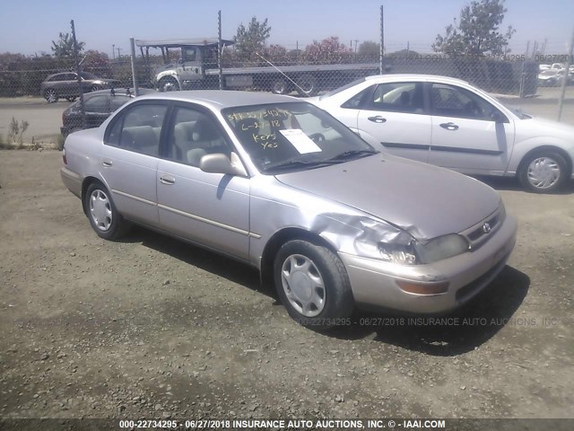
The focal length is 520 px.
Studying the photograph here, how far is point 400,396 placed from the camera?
2.97 meters

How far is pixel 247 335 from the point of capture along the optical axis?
3.63 metres

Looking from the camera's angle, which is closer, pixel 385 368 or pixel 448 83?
pixel 385 368

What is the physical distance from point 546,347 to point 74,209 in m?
5.56

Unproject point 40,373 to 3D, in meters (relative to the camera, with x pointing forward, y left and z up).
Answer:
(3.23, 1.53, -0.98)

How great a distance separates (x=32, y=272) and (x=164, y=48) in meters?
18.3

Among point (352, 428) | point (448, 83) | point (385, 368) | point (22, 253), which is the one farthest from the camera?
point (448, 83)

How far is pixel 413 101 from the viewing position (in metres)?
7.25

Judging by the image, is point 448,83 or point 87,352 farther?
point 448,83

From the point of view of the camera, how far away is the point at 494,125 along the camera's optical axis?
693 cm

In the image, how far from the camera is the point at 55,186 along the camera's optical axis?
7.93 m

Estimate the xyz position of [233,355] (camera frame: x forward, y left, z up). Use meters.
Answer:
(3.40, 0.35, -0.91)

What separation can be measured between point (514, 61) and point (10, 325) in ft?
58.8

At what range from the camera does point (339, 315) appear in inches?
135

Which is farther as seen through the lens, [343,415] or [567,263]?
[567,263]

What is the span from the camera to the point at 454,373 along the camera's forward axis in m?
3.16

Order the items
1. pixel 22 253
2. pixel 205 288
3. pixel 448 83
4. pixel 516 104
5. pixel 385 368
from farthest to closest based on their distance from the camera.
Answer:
pixel 516 104 > pixel 448 83 > pixel 22 253 > pixel 205 288 > pixel 385 368

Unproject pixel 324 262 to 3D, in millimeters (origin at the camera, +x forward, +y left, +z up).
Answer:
(3389, -242, -306)

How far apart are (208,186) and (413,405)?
2217 mm

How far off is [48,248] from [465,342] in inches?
162

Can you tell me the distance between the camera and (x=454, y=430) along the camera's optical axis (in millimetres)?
2697

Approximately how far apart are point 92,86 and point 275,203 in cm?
2148

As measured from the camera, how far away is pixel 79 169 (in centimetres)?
549
